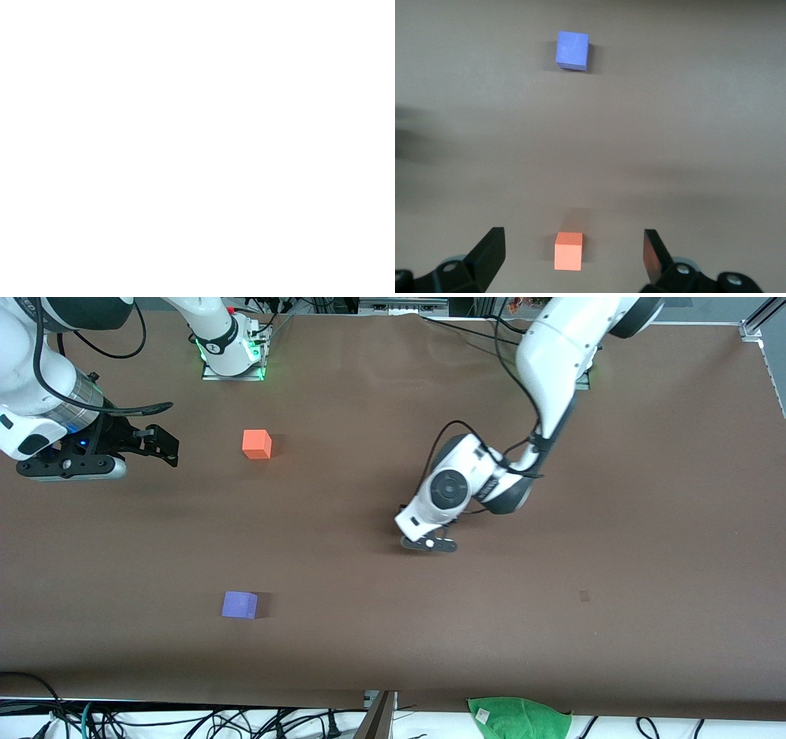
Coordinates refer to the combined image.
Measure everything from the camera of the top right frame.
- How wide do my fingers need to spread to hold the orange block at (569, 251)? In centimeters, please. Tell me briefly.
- The orange block at (569, 251) is approximately 6.2 cm in width.
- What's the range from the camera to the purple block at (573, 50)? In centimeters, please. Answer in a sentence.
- The camera sees the purple block at (573, 50) at a depth of 46.3 cm.
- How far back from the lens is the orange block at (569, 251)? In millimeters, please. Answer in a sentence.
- Measured from the camera, the orange block at (569, 251) is 533 mm away.
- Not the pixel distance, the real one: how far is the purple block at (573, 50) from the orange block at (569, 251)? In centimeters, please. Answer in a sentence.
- Measured in 3D, the distance from the purple block at (573, 50) to the orange block at (569, 251) is 43.1 cm.
